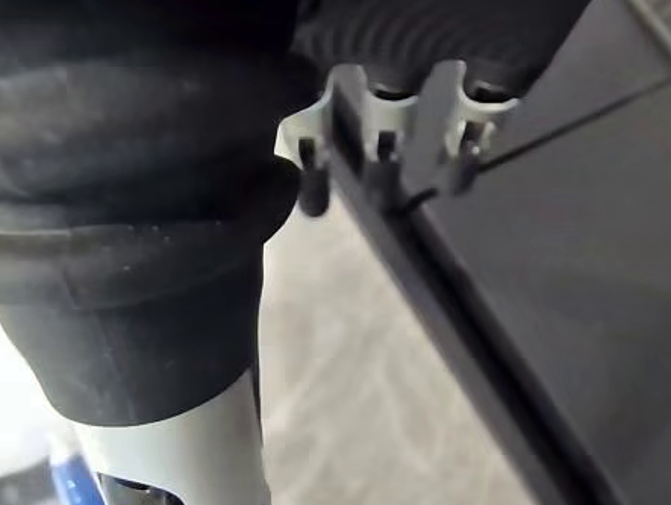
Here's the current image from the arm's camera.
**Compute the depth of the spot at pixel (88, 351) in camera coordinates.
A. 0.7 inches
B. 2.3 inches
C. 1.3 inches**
B. 2.3 inches

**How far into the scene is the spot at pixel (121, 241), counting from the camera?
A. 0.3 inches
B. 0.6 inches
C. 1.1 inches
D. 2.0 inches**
D. 2.0 inches

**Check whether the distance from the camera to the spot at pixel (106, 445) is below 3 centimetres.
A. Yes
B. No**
B. No

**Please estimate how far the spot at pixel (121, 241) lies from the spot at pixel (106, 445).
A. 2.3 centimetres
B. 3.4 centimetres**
B. 3.4 centimetres

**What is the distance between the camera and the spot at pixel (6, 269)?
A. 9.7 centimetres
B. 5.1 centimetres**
B. 5.1 centimetres

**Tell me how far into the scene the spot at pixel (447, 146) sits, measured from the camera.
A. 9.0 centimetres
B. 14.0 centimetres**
B. 14.0 centimetres

